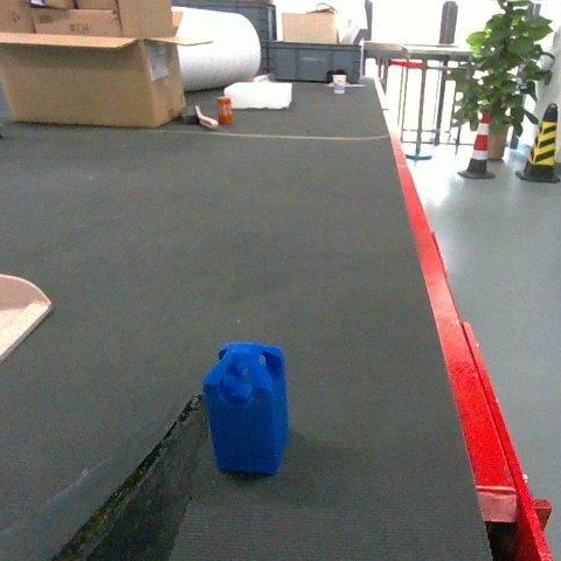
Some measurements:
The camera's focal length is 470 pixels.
Operator: What is the full left/right, up/down, forward/back move of the jaws toward the red edge strip? Roughly is fine. Tell me briefly.
Robot: 0.10 metres right, 0.22 metres down and 0.18 metres forward to reach the red edge strip.
Operator: How far off is the blue bin near (244, 386) from the hand's fingertips? Roughly is fine. Tell me briefly.
Robot: I estimate 0.22 metres.
